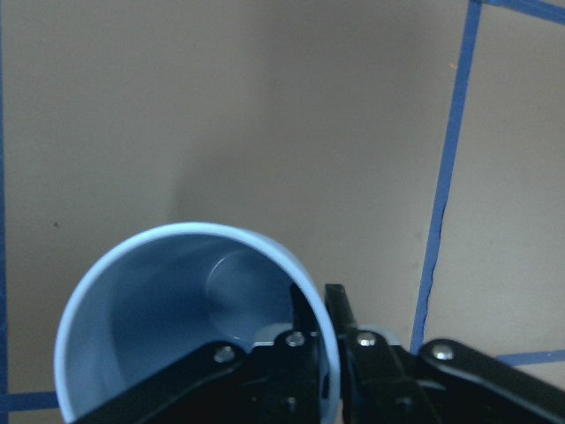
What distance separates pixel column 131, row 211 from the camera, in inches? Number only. 8.0
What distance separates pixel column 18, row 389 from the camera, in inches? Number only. 8.0
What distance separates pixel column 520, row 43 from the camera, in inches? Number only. 10.0
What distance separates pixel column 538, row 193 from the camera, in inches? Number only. 11.0
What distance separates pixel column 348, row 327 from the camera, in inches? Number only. 5.0
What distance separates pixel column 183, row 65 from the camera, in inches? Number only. 7.8
